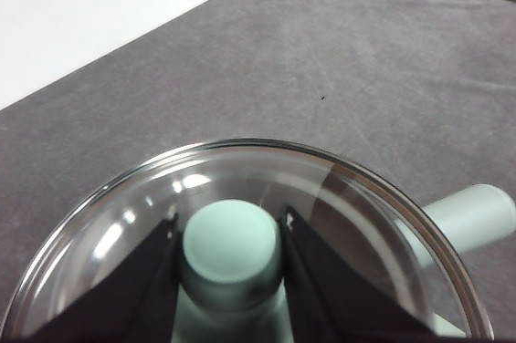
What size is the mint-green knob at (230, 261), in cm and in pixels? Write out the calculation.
Physical size ≈ 2.9 cm
Opposite edges: (230, 200), (230, 310)
Size in pixels = 310 - 200 = 110 px
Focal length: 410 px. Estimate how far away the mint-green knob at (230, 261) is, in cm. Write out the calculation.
Depth = focal length * physical size / size in pixels = 410 * 2.9 / 110 = 10.8 cm
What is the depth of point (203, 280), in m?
0.099
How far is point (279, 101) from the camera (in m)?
0.486
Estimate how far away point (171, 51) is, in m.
0.577
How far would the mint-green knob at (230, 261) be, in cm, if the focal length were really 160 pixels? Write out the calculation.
Depth = focal length * physical size / size in pixels = 160 * 2.9 / 110 = 4.2 cm
